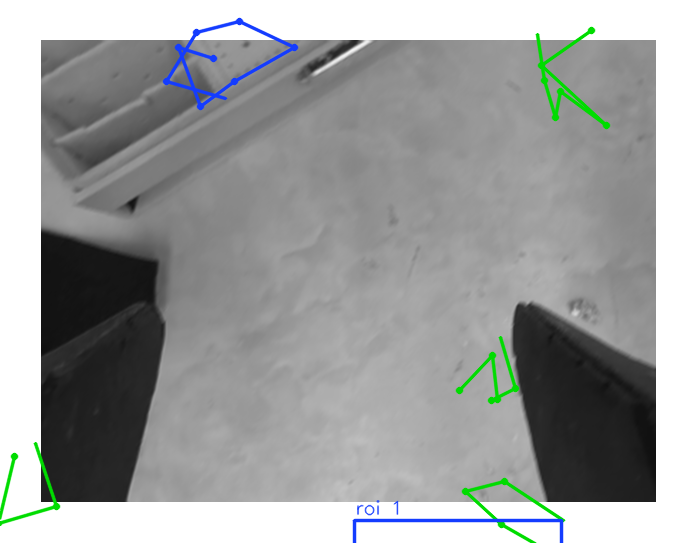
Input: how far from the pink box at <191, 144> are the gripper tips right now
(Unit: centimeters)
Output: 11.7 centimeters in a straight line.
